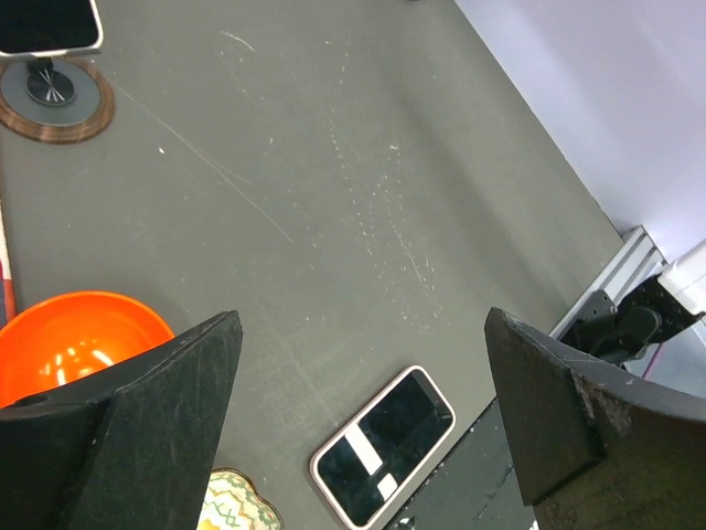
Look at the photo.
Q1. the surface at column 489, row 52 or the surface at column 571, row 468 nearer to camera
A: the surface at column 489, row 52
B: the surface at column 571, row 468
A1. B: the surface at column 571, row 468

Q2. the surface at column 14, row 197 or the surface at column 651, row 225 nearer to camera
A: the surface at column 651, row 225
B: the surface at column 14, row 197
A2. B: the surface at column 14, row 197

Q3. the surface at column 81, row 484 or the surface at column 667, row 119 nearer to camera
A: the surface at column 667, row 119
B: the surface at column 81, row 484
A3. B: the surface at column 81, row 484

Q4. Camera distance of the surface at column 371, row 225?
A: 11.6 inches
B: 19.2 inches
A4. B: 19.2 inches

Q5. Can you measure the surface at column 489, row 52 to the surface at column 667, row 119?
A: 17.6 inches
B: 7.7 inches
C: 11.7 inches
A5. C: 11.7 inches

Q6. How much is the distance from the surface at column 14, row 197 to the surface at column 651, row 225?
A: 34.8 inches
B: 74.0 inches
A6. A: 34.8 inches

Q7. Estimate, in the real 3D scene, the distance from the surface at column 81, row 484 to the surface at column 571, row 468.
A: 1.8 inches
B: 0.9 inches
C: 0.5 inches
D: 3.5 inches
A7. D: 3.5 inches

